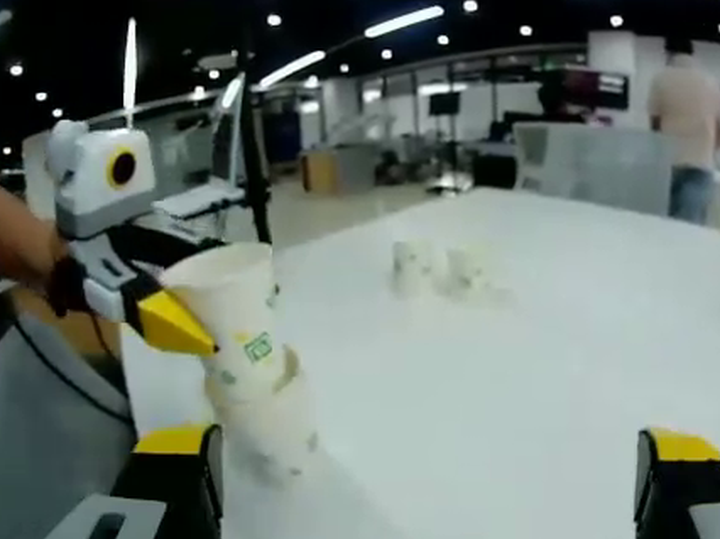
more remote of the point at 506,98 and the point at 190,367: the point at 506,98
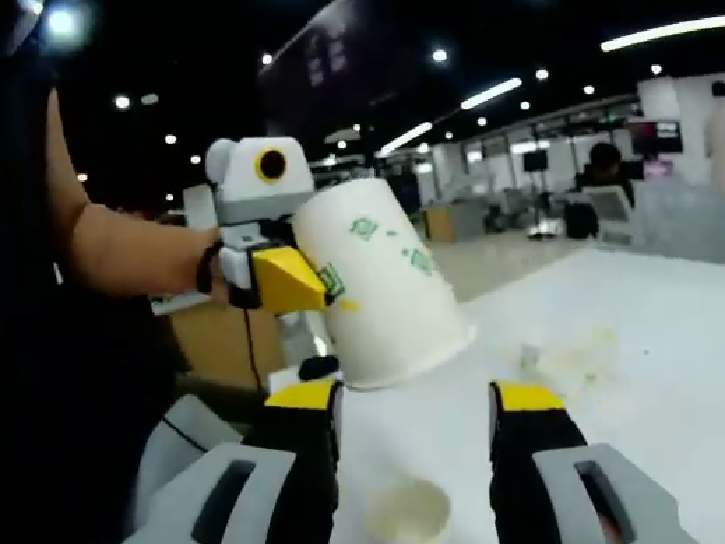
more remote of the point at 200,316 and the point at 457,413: the point at 200,316
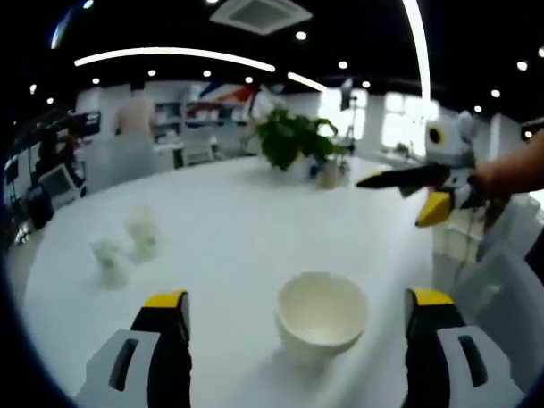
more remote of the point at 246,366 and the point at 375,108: the point at 375,108
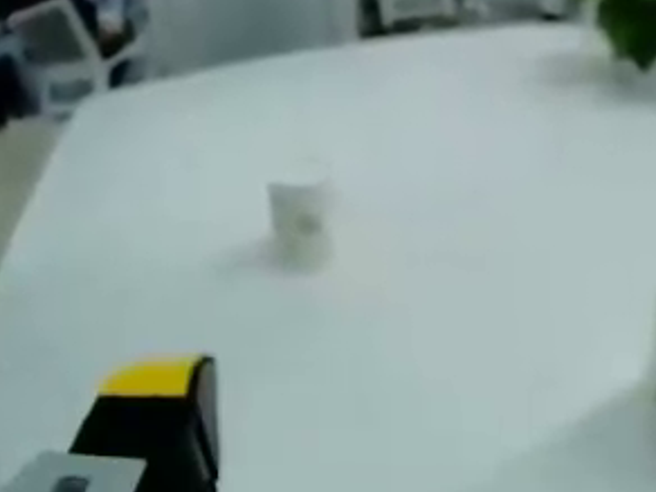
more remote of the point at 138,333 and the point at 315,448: the point at 138,333
